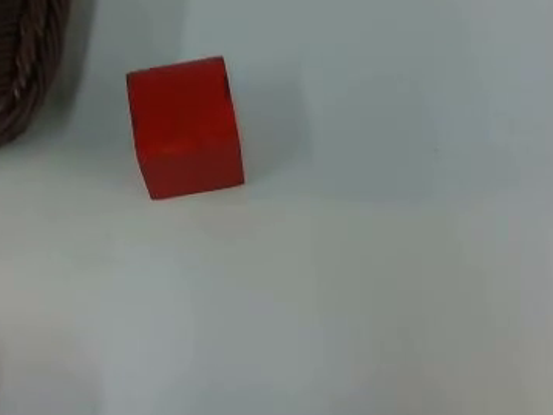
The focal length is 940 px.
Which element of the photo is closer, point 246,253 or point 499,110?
point 246,253

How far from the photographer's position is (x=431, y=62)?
0.513 meters

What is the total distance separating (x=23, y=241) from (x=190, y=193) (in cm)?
8.9

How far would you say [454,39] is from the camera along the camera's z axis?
1.702ft

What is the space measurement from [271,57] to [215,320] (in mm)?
154

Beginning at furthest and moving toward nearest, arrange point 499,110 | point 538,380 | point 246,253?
point 499,110
point 246,253
point 538,380

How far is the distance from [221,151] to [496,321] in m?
0.152

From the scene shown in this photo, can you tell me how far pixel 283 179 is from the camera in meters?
0.485

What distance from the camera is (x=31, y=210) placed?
48.2 centimetres

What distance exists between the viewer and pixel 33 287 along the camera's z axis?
0.463 meters

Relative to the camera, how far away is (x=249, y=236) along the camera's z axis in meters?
0.471

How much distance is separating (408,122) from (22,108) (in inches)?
7.76

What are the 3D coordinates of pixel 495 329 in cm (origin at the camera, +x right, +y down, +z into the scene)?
(10.2, 5.7, 44.6)

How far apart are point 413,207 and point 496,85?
8.4cm

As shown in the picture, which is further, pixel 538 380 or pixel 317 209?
pixel 317 209

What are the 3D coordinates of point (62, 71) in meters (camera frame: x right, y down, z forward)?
(-0.119, -0.075, 0.520)

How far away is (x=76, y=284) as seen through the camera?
1.518 feet

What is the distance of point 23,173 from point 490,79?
0.250 meters

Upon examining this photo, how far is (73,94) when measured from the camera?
1.682ft

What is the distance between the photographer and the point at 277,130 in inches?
19.62

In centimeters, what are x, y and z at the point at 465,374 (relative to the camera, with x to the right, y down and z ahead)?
(8.7, 7.7, 43.7)

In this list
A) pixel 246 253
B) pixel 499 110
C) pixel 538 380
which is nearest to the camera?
pixel 538 380

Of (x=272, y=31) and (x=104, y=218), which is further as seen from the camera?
(x=272, y=31)
